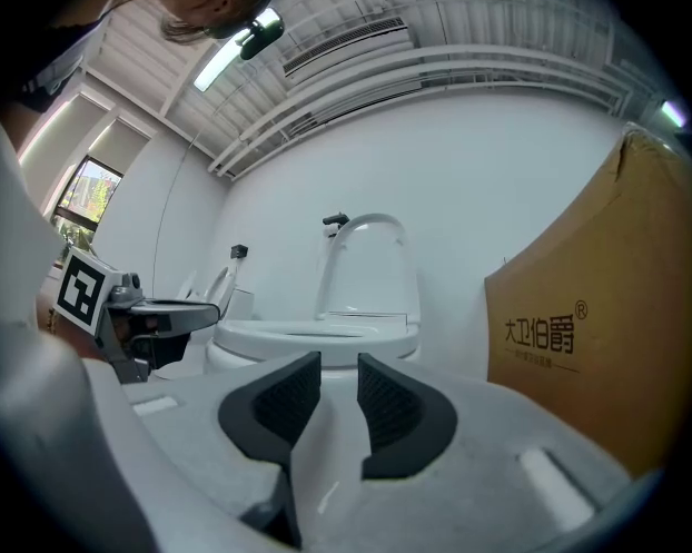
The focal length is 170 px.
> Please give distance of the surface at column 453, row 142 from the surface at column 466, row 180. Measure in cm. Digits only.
40.3
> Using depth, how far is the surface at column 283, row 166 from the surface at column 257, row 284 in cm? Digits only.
143.9
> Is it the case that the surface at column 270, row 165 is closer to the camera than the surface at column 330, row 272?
No.
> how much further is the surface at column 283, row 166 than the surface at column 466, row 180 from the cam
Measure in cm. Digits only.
89.0
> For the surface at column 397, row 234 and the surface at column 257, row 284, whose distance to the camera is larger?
surface at column 257, row 284
